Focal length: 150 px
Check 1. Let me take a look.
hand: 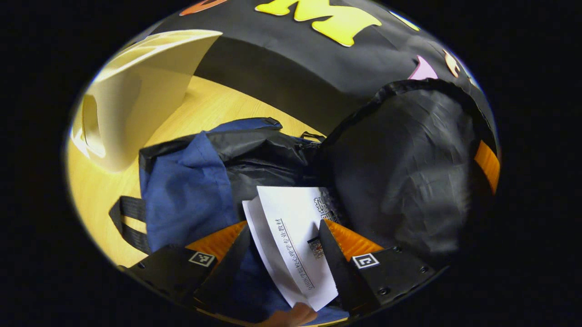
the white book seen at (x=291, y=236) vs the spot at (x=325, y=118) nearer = white book seen at (x=291, y=236)
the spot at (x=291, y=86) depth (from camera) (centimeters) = 37
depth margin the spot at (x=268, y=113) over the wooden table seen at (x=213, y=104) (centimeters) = 13
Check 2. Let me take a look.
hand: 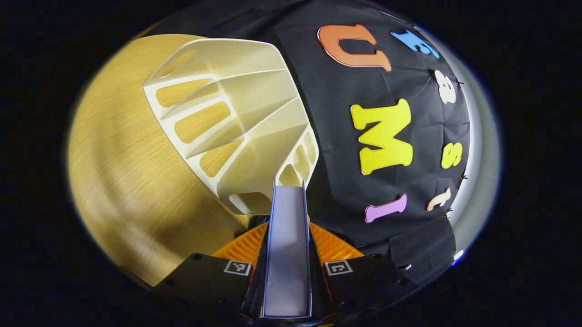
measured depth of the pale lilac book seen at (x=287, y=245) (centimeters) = 10
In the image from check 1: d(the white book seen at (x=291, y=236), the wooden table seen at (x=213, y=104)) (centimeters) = 33
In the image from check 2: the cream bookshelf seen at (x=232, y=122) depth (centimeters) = 33
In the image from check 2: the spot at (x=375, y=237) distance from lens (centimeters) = 75
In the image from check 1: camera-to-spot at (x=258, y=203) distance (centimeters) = 12
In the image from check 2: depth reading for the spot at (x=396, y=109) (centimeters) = 44
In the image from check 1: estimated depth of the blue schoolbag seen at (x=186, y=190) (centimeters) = 11
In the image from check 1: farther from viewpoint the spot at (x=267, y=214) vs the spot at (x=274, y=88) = spot at (x=274, y=88)
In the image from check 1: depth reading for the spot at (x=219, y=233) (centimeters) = 9
